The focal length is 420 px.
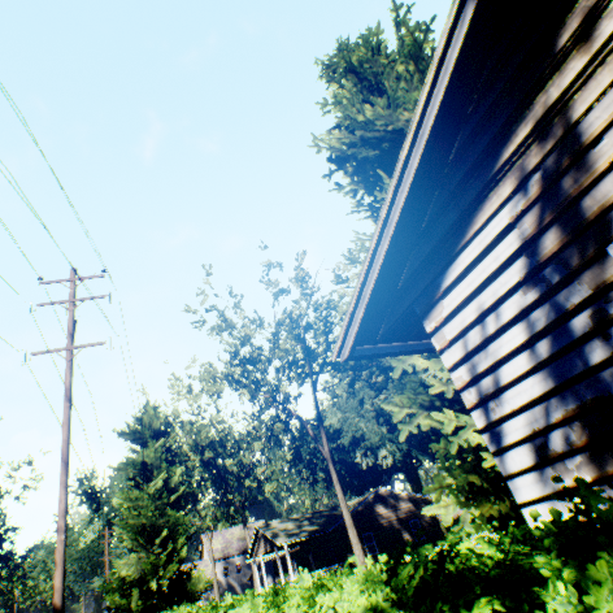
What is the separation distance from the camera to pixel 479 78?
426 centimetres

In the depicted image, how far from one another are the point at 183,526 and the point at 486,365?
99.9 ft

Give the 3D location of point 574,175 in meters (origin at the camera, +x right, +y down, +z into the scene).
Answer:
(2.20, -1.10, 3.56)

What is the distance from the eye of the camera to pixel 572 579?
2038mm

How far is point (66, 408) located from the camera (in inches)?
427

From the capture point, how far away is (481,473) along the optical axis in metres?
9.72

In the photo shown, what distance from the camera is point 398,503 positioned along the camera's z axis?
41051 millimetres

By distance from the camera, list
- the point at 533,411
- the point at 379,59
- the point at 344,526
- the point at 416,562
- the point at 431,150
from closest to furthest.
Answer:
the point at 416,562 → the point at 533,411 → the point at 431,150 → the point at 379,59 → the point at 344,526

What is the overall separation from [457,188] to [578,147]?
126cm

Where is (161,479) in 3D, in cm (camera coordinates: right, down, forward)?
(-1047, 1229, 3003)

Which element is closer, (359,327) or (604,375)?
(604,375)

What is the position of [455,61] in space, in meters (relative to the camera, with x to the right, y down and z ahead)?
(1.40, -2.33, 3.90)

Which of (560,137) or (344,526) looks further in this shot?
(344,526)

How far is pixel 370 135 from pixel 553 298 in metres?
11.2

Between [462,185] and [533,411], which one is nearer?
[533,411]

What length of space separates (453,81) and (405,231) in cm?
170

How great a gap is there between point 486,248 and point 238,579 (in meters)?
76.3

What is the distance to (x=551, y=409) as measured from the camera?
12.9ft

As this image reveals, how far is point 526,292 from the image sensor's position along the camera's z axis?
403cm

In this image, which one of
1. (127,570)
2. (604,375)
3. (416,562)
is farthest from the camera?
(127,570)

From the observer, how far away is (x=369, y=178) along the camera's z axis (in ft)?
47.4

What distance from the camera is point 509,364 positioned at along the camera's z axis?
4.25m

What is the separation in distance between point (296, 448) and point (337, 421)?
668 inches
